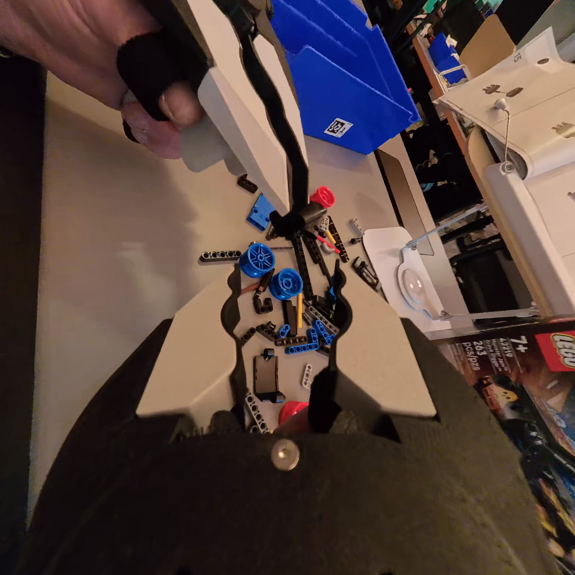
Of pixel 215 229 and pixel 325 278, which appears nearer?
pixel 215 229

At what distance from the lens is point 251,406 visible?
200 mm

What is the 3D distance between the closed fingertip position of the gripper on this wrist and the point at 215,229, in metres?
0.122

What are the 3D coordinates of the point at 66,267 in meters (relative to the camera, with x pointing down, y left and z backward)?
(-0.014, 0.152, -0.165)

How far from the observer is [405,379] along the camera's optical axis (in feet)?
0.227

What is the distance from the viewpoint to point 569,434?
0.184m

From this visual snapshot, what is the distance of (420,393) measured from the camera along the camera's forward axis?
0.065 metres

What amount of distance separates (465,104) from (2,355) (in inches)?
19.52

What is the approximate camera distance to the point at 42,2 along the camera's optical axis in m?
0.117

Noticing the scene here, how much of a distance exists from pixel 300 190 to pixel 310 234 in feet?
0.558

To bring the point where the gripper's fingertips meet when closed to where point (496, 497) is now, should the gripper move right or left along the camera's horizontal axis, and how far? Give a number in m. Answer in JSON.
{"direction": "right", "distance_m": 0.040}

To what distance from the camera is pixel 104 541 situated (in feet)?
0.127

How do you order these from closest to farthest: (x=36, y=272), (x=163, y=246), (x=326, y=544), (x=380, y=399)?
(x=326, y=544)
(x=380, y=399)
(x=36, y=272)
(x=163, y=246)

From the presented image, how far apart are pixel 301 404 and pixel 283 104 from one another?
0.220 meters

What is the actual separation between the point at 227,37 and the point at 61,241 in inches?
6.47

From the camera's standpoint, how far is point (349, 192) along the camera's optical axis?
410 millimetres

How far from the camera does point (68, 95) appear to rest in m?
0.200

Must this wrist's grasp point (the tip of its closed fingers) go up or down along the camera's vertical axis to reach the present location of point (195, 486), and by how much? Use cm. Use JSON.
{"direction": "down", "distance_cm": 5.2}

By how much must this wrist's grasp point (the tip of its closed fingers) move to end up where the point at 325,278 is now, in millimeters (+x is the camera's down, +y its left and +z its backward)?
(3, -48, -157)

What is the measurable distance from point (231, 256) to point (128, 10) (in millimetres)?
157

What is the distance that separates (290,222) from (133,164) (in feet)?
0.583

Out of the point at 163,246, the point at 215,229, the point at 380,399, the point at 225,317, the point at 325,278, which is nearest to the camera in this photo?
the point at 380,399

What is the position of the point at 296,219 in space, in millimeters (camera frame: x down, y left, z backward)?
(-35, -4, -126)

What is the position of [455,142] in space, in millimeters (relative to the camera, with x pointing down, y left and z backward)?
(-914, -1063, -1522)

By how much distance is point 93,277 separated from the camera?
0.566 feet

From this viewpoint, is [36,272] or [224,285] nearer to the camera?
[224,285]

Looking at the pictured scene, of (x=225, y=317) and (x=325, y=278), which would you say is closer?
(x=225, y=317)
